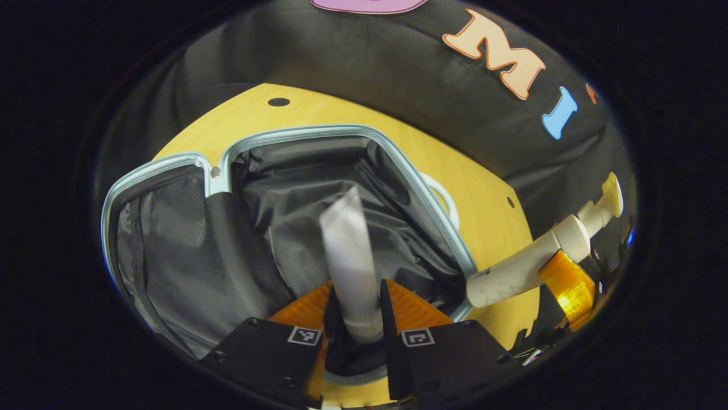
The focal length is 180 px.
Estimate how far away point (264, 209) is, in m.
0.178
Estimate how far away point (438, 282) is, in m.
0.209
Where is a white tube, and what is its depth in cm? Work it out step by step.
Position in the image: (342, 255)
Opposite edges: (329, 272), (372, 262)
Apparent size = √((372 − 329)² + (272 − 262)²) = 44 px
Actual size ≈ 2.9 cm
Distance from the camera = focal length × actual size ÷ apparent size = 180 × 2.9 ÷ 44 = 11.9 cm
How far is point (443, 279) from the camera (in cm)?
20.5
